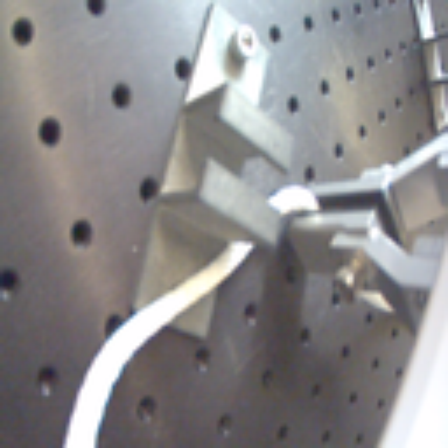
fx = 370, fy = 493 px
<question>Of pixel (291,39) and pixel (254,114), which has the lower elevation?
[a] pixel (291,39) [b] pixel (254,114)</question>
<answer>a</answer>
